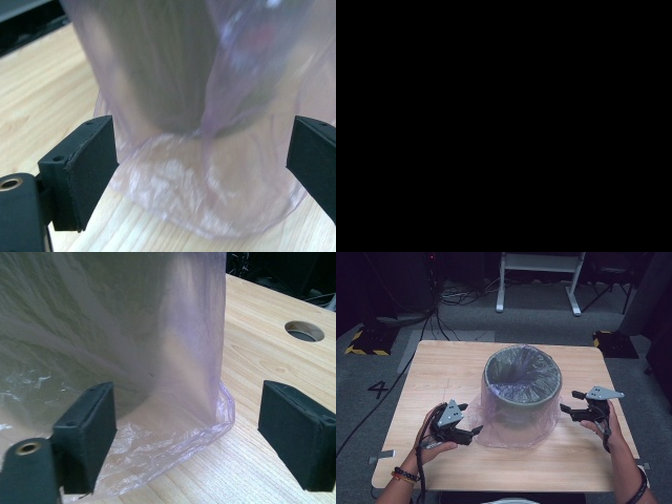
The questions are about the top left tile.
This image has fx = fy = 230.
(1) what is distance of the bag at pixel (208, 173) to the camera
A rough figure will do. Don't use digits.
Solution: Twenty centimetres
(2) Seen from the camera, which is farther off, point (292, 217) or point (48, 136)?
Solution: Point (48, 136)
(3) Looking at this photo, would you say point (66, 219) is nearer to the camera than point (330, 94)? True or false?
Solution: True
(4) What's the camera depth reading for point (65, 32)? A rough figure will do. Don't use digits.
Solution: Forty-four centimetres
